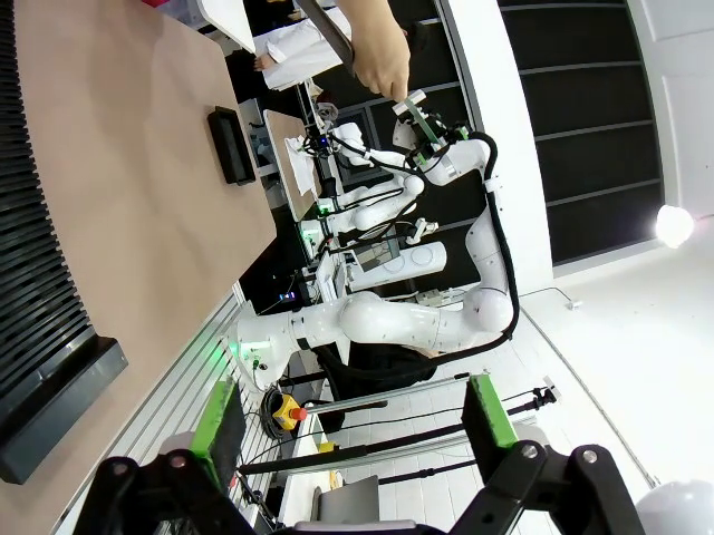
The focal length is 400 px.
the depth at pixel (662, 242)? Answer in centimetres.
Approximately 474.2 centimetres
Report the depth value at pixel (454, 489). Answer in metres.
Approximately 2.614 metres
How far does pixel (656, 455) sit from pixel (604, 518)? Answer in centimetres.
Approximately 308.8 centimetres
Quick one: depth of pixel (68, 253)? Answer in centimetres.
Approximately 34.2 centimetres
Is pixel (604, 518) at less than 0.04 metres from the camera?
No
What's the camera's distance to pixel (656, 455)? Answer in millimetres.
Approximately 2058 millimetres
